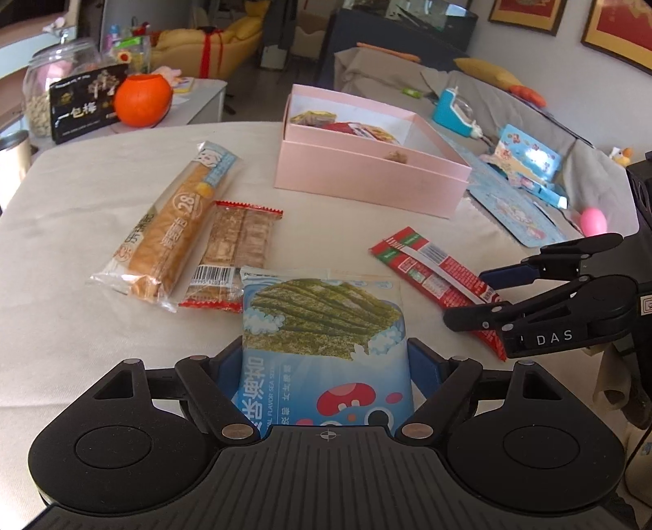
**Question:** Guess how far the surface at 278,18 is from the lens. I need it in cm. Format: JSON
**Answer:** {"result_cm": 141.2}

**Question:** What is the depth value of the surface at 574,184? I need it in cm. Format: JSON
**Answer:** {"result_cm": 80.4}

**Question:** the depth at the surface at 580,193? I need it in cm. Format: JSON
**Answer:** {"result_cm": 77.8}

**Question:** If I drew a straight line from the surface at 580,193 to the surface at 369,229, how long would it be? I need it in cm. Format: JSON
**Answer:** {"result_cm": 102.9}

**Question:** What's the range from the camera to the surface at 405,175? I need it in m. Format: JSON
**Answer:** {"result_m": 0.285}

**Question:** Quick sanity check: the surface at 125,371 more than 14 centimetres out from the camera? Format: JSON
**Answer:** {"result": false}

